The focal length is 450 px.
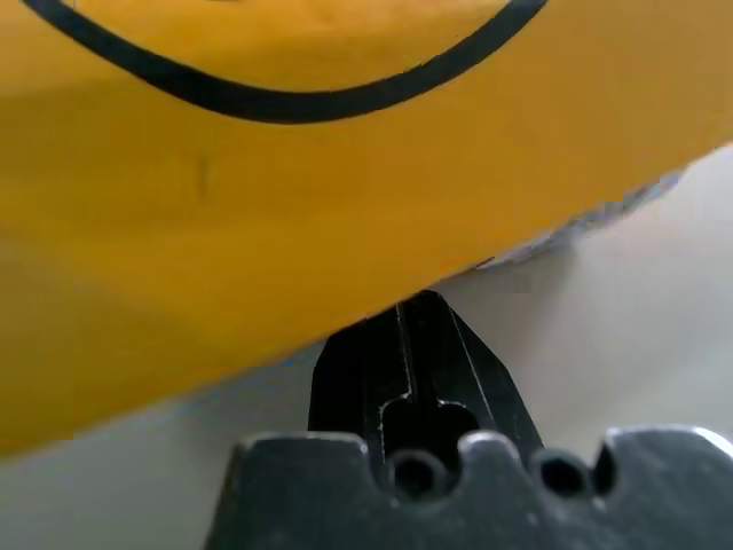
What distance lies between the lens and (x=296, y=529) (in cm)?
4.3

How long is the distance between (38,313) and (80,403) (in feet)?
0.051

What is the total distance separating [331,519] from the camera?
0.044 m

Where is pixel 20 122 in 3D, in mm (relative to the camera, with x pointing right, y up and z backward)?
(-46, 21, -60)

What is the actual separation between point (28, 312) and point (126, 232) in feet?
0.063

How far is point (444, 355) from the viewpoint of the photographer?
69 millimetres

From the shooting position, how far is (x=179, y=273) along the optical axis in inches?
2.59

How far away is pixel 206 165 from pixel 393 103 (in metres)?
0.028

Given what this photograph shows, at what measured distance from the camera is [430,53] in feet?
0.211

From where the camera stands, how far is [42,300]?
64 mm

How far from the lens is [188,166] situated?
0.206 ft

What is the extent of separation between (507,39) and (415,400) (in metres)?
0.053

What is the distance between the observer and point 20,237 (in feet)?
0.210

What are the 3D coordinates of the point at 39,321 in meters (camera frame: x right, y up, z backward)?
(-0.047, -0.007, -0.065)

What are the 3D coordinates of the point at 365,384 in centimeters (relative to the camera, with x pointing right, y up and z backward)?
(0.1, -1.6, -6.5)

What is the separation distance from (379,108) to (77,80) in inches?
1.56

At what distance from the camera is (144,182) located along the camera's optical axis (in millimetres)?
62
